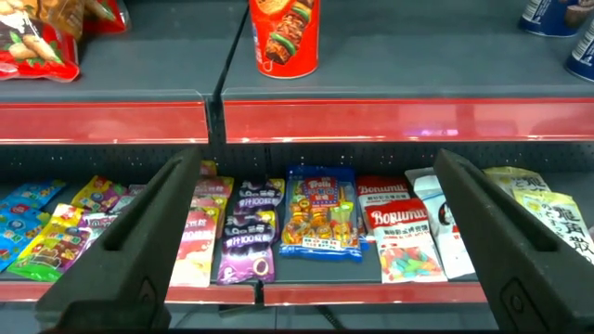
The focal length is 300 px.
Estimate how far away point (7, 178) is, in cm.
79.3
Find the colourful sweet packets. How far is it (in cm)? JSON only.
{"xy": [319, 213], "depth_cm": 63.8}
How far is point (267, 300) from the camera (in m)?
0.57
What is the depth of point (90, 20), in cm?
44.5
